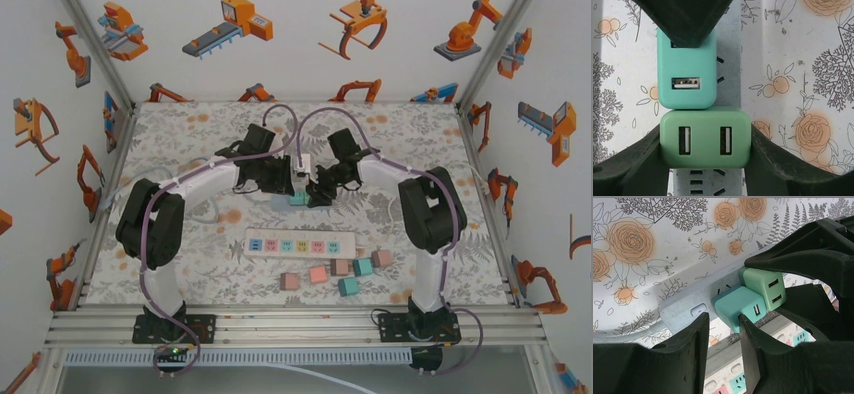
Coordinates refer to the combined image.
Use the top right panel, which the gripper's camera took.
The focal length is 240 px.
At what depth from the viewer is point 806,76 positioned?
0.590 feet

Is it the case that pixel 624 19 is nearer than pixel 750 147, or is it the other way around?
pixel 750 147

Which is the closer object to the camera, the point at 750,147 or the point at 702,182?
the point at 750,147

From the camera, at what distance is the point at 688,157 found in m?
0.104

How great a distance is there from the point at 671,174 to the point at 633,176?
0.369ft

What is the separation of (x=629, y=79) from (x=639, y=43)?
0.027 metres

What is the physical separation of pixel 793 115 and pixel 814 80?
3.0cm

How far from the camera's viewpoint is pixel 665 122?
10.3 centimetres

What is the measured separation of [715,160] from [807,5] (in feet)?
0.446

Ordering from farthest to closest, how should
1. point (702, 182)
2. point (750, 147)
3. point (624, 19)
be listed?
point (624, 19)
point (702, 182)
point (750, 147)

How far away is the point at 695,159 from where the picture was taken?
10.4 centimetres

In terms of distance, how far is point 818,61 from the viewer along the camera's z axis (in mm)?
180

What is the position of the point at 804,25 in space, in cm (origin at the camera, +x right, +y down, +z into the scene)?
(5.9, -5.3, 17.8)

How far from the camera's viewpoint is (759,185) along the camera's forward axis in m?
0.097

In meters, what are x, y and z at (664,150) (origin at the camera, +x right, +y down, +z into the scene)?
(-0.026, 0.023, 0.103)

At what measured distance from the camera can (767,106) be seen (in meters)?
0.179

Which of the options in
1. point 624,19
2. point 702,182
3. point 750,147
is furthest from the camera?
point 624,19

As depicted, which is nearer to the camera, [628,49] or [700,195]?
[700,195]

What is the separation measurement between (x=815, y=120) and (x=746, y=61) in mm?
67

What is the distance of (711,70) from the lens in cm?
10.4

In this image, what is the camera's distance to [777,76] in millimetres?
179

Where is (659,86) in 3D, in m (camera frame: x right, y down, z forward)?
(-0.028, -0.005, 0.103)

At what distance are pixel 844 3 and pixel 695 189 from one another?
0.168 m
